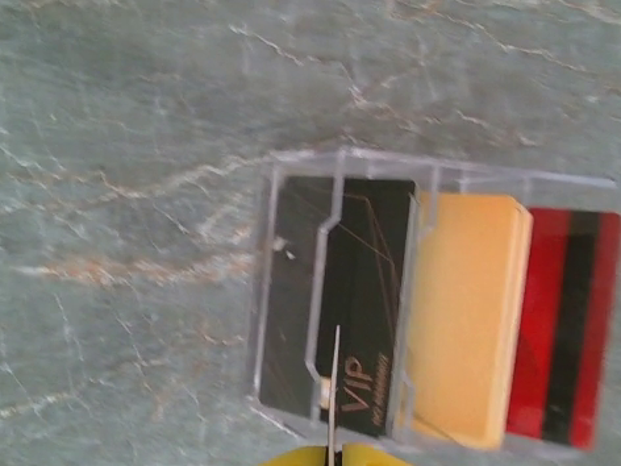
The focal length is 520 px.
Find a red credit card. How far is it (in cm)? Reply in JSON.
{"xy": [575, 245], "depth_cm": 18.6}
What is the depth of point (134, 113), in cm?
19.3
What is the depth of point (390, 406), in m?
0.180
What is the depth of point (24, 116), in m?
0.182
